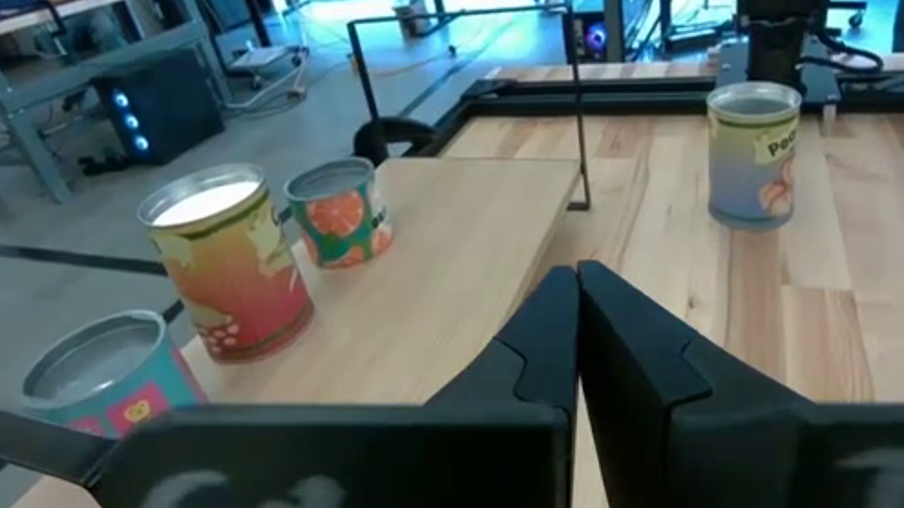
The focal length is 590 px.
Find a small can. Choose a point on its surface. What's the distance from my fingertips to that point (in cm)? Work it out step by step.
Where the fingertips would meet: at (571, 287), depth ≈ 11.0 cm
Small can: at (209, 214), depth ≈ 31.9 cm
Forward = object depth − fingertip depth = 31.9 − 11.0 = 20.9 cm
Right of the fingertips ≈ -17.7 cm
Down from the fingertips ≈ -0.3 cm
Total distance = √(forward² + right² + down²) = √(20.9² + (-17.7)² + (-0.3)²) = 27.4 cm
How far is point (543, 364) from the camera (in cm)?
6.7
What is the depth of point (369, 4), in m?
4.607
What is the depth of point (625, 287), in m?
0.093
